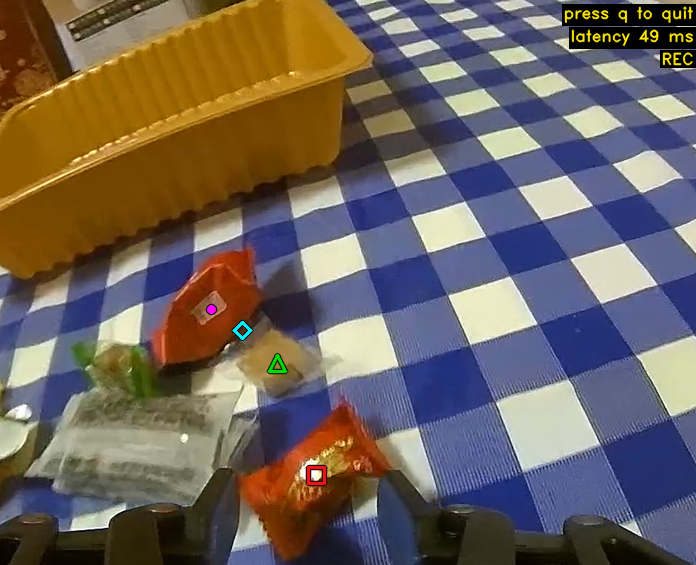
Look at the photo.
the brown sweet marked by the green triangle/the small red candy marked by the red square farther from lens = The brown sweet
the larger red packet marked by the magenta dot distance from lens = 0.227m
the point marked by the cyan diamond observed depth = 0.241m
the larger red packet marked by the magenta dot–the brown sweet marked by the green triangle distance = 0.038m
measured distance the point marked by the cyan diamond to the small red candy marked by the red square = 0.089m
